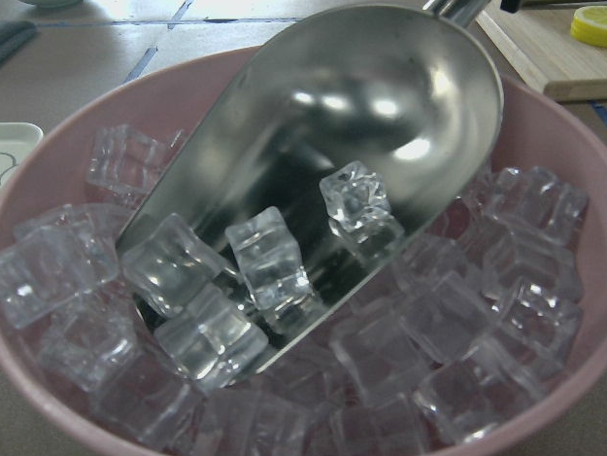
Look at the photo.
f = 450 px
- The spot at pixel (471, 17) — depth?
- The camera is 18.0 cm from the spot at pixel (471, 17).
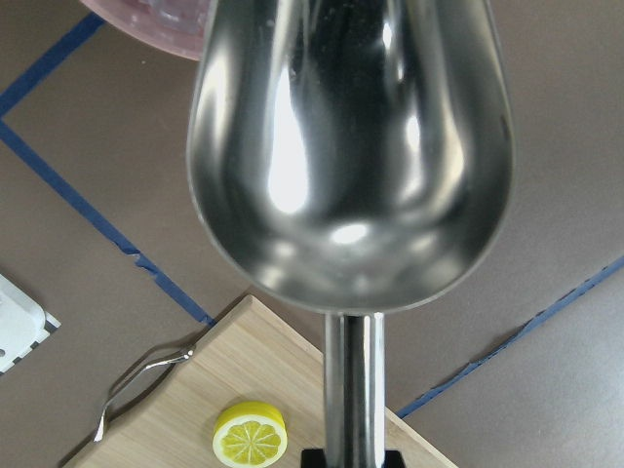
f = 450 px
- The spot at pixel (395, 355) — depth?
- The camera is 39.3 cm from the spot at pixel (395, 355).
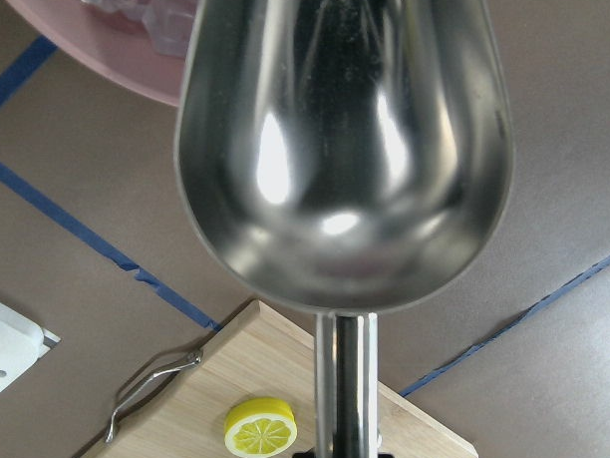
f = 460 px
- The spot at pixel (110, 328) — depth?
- The camera is 33.4 cm from the spot at pixel (110, 328).
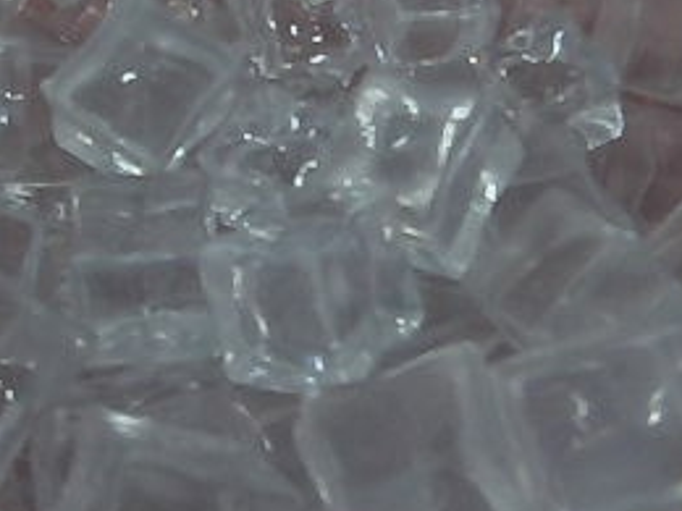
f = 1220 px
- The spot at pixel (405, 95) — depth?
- The camera is 18.7 cm from the spot at pixel (405, 95).
